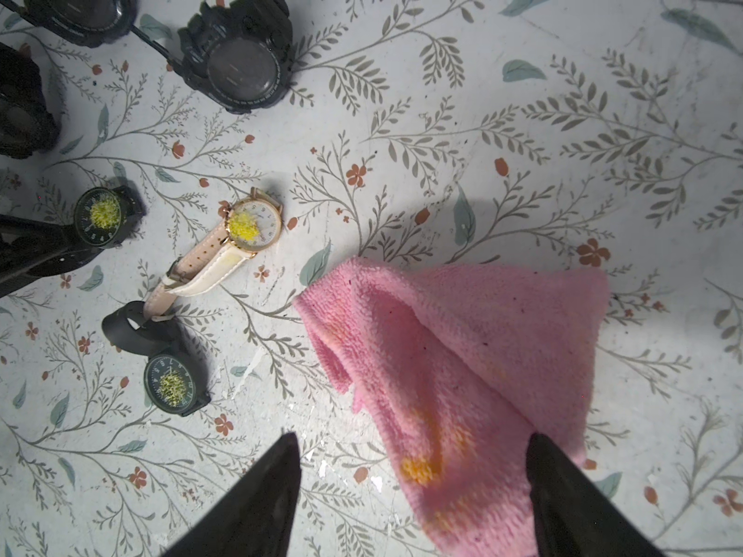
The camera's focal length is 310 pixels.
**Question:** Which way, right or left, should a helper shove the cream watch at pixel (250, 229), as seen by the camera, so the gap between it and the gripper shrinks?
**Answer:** right

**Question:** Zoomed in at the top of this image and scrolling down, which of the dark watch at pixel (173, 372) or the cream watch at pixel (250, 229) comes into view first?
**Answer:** the cream watch

